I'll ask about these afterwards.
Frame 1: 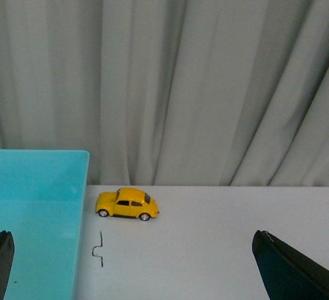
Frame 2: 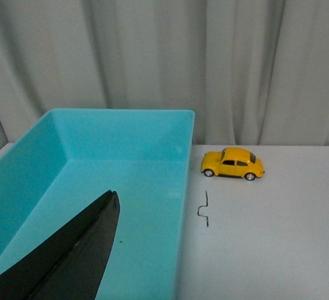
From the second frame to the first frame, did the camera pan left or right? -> right
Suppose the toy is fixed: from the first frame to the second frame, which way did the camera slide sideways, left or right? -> left
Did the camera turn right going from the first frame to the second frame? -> no
